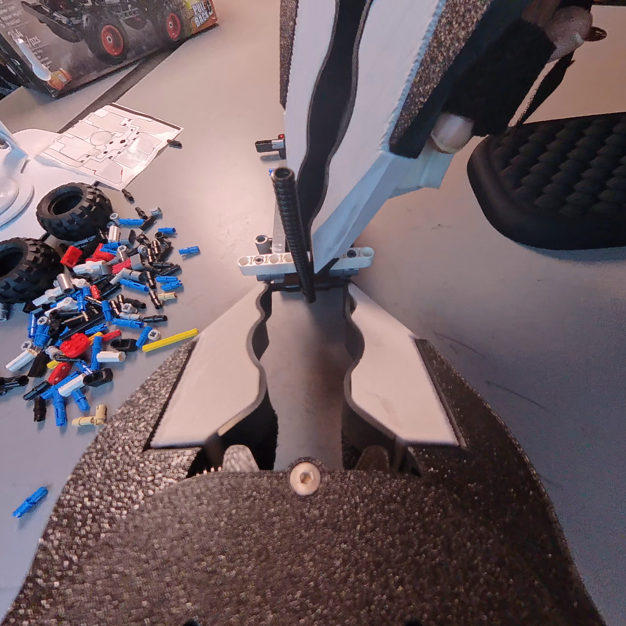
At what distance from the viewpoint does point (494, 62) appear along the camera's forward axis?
0.068 meters

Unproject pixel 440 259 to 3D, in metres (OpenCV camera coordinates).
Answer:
(0.098, -0.041, 0.200)

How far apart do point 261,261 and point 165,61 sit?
444 mm

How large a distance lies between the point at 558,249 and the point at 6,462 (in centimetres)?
40.1

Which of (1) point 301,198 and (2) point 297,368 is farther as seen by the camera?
(2) point 297,368

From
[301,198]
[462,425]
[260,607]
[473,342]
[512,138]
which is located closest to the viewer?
[260,607]

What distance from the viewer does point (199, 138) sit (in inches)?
11.44

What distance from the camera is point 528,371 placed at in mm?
162

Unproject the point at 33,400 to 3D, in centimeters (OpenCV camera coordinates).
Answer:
(-19.2, 6.0, 18.0)

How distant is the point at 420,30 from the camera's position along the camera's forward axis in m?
0.066

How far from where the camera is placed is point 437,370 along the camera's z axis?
0.271ft

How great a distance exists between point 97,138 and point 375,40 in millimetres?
362

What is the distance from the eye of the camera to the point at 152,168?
276mm

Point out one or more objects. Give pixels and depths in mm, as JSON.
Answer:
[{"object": "black ribbed flexible rod", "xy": [293, 230], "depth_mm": 99}, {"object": "yellow axle stick", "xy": [169, 339], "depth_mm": 186}, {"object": "white sticker sheet", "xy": [111, 144], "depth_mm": 290}, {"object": "white perforated plastic beam", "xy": [267, 264], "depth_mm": 135}, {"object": "grey table", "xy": [491, 338], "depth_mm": 172}, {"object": "printed cardboard box", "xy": [101, 37], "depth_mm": 340}]

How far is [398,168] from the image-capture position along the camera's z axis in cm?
8.7

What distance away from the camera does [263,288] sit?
0.414 feet

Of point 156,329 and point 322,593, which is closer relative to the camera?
point 322,593

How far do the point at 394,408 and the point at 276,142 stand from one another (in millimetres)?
272
